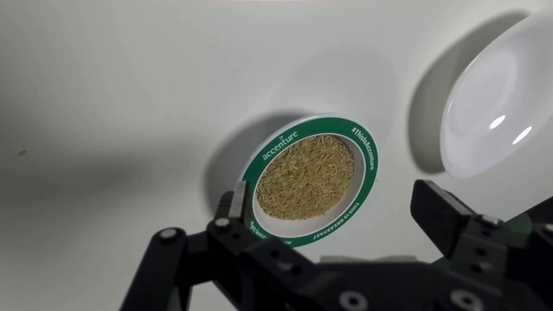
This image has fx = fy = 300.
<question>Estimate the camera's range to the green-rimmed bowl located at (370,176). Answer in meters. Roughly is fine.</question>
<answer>about 0.33 meters</answer>
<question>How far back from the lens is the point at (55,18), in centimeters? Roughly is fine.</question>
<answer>about 20 centimeters</answer>
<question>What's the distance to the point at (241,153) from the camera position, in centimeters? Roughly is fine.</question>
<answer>about 31 centimeters</answer>
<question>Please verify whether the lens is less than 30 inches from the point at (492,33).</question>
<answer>yes</answer>
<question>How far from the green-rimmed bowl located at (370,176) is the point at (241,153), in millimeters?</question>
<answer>about 144 millimeters</answer>
